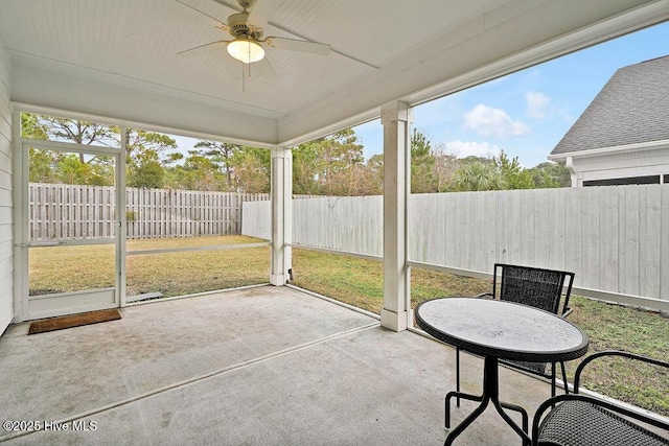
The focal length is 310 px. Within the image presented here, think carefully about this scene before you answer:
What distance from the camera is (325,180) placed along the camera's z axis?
491cm

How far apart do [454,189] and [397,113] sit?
3.26 feet

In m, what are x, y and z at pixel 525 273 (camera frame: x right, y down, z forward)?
(1.35, 0.35, 2.23)

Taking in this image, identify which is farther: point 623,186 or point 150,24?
point 150,24

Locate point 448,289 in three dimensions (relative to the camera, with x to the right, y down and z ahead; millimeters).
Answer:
(1260, 736, 3467)

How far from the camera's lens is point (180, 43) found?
2.96 metres

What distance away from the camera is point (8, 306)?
3.32 metres

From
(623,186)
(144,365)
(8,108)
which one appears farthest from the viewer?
(8,108)

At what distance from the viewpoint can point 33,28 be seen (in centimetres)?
276

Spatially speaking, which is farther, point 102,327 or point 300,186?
point 300,186

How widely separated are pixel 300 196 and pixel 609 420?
182 inches

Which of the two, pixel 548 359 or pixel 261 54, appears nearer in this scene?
pixel 548 359

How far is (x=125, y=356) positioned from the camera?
2.75m

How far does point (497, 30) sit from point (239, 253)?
4.96m

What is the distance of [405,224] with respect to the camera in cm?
344

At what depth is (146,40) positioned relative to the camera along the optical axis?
9.53 ft

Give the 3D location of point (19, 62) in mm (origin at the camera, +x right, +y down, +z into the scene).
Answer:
(-3377, -1725, 3375)

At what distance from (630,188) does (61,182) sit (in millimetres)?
5536

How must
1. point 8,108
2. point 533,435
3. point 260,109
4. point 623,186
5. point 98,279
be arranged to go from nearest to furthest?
point 533,435 → point 623,186 → point 8,108 → point 98,279 → point 260,109

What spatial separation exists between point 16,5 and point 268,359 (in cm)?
346

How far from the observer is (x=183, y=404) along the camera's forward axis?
81.9 inches

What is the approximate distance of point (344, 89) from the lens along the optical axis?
3979 mm

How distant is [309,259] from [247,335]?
2.27m
